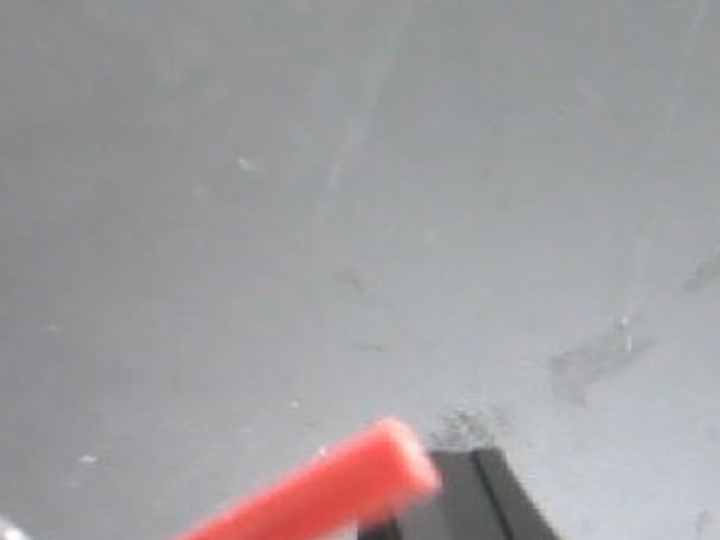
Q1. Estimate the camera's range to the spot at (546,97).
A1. Estimated at 27.6cm.

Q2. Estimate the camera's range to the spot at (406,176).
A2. Estimated at 26.0cm.

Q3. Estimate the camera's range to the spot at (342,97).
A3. Estimated at 26.1cm.

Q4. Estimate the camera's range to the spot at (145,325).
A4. Estimated at 23.3cm.

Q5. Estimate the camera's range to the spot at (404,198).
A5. Estimated at 25.8cm.

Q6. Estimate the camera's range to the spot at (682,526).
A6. Estimated at 25.4cm.

